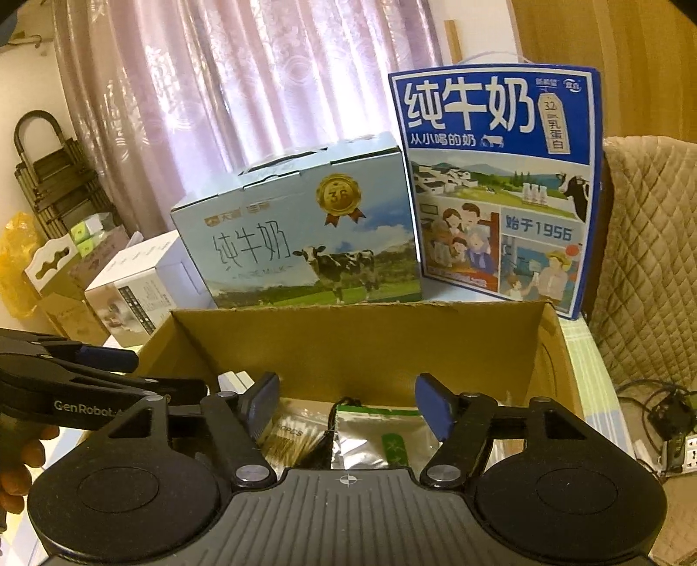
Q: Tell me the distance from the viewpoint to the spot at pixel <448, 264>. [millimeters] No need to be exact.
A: 407 millimeters.
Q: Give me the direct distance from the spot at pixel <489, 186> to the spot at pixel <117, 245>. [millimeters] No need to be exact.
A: 1321 millimeters.
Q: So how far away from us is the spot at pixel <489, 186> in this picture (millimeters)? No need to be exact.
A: 304 millimeters.
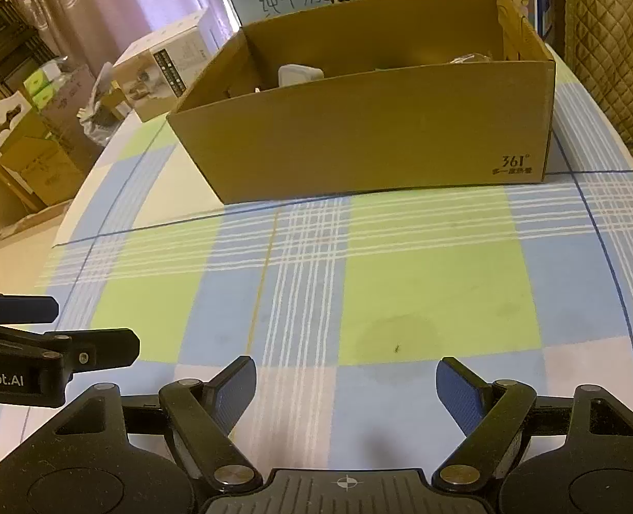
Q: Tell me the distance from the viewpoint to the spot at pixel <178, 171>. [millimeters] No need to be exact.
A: 502 millimeters.
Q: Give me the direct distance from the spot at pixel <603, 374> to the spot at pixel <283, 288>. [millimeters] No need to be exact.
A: 262 millimeters.
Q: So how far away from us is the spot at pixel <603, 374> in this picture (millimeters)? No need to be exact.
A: 198 millimeters.
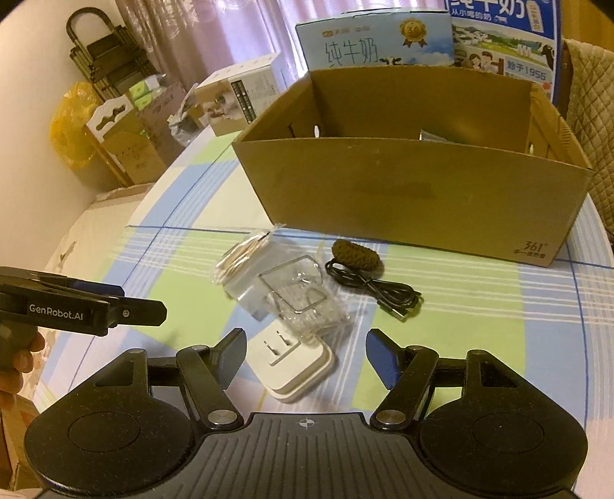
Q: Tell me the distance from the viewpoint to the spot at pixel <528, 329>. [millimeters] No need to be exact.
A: 199 millimeters.
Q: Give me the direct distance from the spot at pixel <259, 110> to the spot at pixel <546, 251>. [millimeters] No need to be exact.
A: 559 millimeters.
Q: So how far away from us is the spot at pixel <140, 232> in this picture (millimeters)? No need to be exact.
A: 453 millimeters.
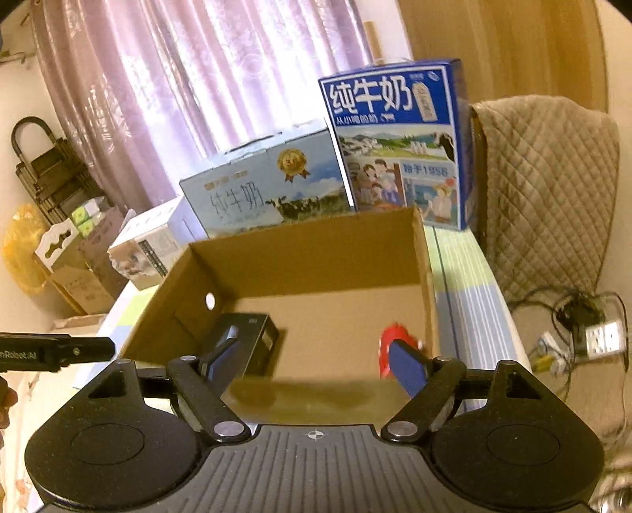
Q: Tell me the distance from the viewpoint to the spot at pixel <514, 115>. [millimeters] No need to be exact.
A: 391 millimeters.
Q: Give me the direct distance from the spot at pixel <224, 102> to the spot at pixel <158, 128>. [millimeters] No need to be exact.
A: 413 millimeters.
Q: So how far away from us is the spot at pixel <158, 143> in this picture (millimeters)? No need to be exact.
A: 1339 millimeters.
